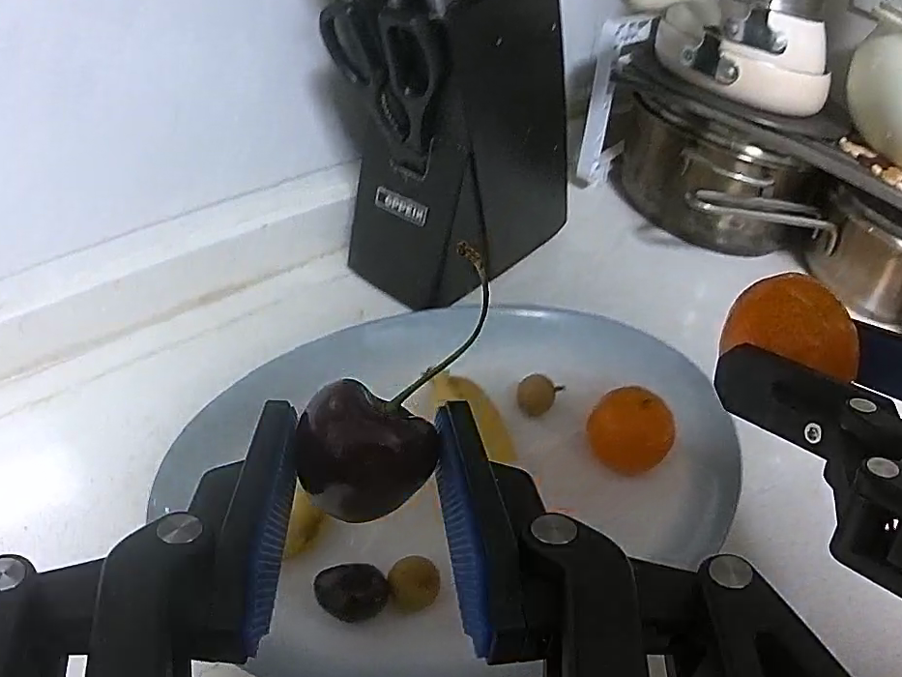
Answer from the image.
<question>After a horizontal mirror of the image, is the orange located at x=788, y=314 found to the right or left of the black knife block located at x=498, y=101?</question>
<answer>left</answer>
<question>Would moving the orange located at x=788, y=314 leftward in the camera view bring it horizontally closer to the black knife block located at x=498, y=101?</question>
<answer>yes</answer>
<question>To crop the dark cherry located at x=363, y=455 out of the photo while keeping the black knife block located at x=498, y=101, which edge should you trim from: bottom or top?</question>
<answer>bottom</answer>
<question>Would the dark cherry located at x=363, y=455 have a bigger row number than the black knife block located at x=498, y=101 in an image array where row 0 is the top?</question>
<answer>yes</answer>
